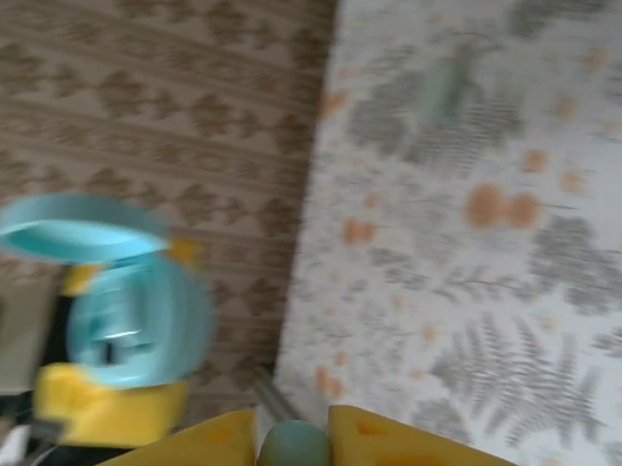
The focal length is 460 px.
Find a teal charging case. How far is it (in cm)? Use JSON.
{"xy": [143, 319], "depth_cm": 13.1}
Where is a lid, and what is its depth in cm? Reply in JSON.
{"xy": [85, 241], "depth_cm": 15.1}
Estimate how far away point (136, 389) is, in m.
0.15
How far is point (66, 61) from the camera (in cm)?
63.5
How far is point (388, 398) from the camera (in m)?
0.49
